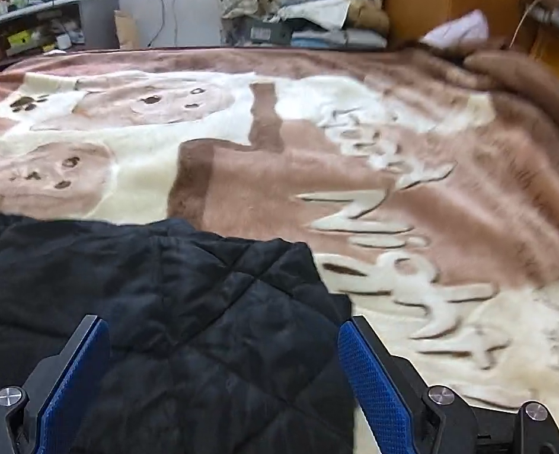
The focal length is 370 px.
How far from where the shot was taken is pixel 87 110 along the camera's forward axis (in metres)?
0.74

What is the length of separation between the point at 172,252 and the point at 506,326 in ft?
1.31

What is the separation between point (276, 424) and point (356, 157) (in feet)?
1.61

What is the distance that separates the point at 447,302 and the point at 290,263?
229mm

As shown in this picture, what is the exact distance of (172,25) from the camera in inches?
69.86

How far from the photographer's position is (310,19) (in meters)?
1.54

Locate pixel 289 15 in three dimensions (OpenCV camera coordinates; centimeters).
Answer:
(8.2, -102.5, 157.2)

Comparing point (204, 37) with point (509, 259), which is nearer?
point (509, 259)

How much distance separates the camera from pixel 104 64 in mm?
993

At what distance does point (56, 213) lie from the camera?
18.19 inches

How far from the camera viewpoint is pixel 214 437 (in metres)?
0.21

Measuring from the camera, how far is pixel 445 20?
1.05m

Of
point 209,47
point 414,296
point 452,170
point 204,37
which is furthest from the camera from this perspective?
point 204,37

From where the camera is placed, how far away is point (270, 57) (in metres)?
1.06

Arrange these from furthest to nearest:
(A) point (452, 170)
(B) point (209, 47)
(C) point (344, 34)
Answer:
(C) point (344, 34) → (B) point (209, 47) → (A) point (452, 170)

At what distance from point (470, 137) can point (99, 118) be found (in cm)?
82.0

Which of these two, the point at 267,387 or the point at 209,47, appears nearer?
the point at 267,387

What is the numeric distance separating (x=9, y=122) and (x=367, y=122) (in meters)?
0.84

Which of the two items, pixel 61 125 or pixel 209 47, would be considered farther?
pixel 209 47

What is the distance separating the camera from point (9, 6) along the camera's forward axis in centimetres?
131.4

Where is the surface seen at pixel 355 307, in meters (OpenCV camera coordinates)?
(0.089, 0.091, 0.409)

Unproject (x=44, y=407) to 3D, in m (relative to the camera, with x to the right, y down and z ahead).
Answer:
(-0.052, 0.042, 0.064)

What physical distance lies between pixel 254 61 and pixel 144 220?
2.439 ft
